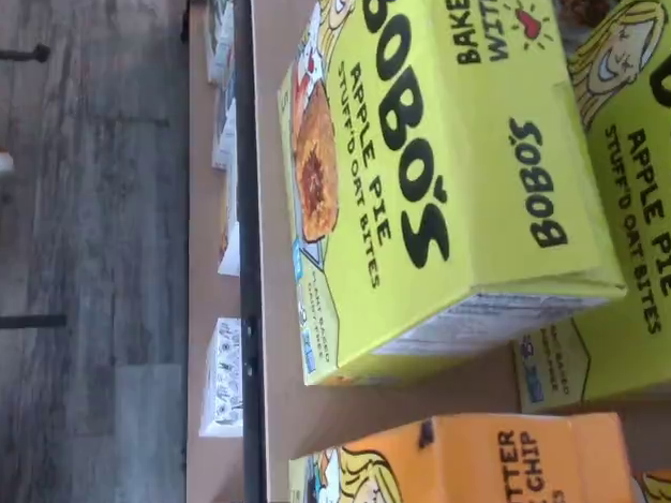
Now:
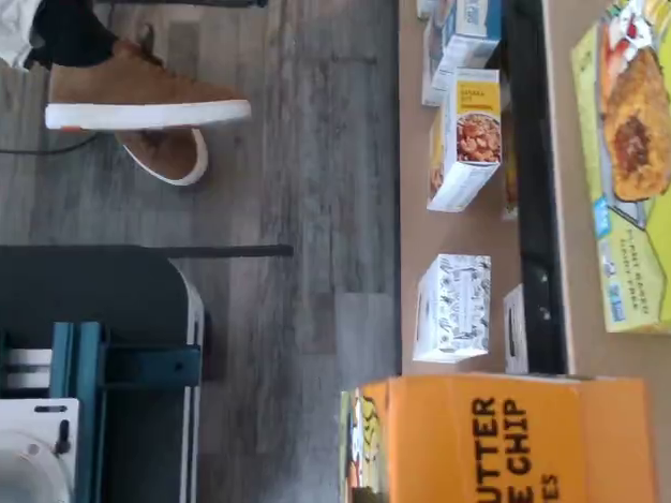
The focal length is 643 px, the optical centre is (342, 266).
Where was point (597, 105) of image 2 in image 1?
[291, 144]
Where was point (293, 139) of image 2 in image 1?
[71, 199]
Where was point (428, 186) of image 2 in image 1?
[218, 249]
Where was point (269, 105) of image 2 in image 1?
[45, 162]
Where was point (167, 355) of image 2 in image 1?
out of view
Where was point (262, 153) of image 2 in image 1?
[34, 213]
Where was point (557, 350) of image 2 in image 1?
[259, 408]
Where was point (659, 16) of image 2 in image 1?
[326, 47]
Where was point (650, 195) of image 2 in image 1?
[325, 233]
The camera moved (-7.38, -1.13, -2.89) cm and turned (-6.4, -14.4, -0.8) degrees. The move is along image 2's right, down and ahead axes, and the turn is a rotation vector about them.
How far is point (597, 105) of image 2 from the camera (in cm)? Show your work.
Same point in image 1: (291, 144)
Lens distortion: small
Corrected for the turn = (291, 144) rotated by (6.4, 14.4, 0.8) degrees = (457, 66)
Disparity in x = 457 - 597 = -140 px
Pixels from centre = 457 - 342 = 115 px
Depth = (focal length × move right - pixels from centre × move ahead) / disparity = (643 × (-7.38) - 115 × (-2.89)) / (-140) = (-4745.34 - (-332.35)) / (-140) = -4412.99 / (-140) = 31.5 cm
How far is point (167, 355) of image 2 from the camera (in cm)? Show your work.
Same point in image 1: out of view, so can't triangulate
Depth ≈ 66.7 cm
